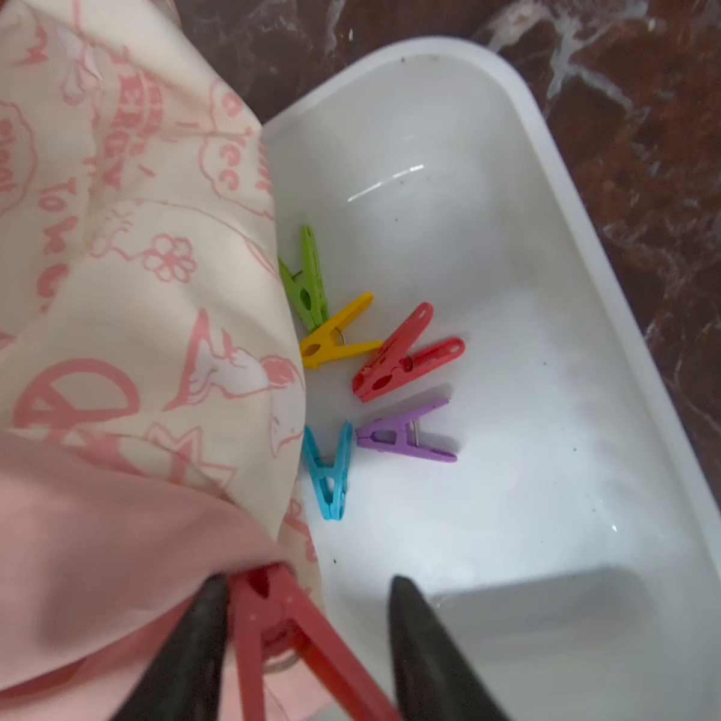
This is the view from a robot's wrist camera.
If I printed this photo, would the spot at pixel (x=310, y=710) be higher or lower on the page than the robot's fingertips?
Lower
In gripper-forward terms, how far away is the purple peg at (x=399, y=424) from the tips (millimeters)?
107 mm
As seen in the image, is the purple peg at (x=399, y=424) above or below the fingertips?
Above
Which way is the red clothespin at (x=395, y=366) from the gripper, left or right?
Right
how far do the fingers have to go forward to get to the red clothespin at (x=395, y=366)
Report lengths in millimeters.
115 mm
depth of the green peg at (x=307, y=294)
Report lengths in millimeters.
227 mm
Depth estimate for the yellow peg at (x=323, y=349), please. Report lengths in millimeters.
218 mm
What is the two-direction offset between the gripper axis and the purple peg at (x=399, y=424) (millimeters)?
46 mm right / 29 mm down
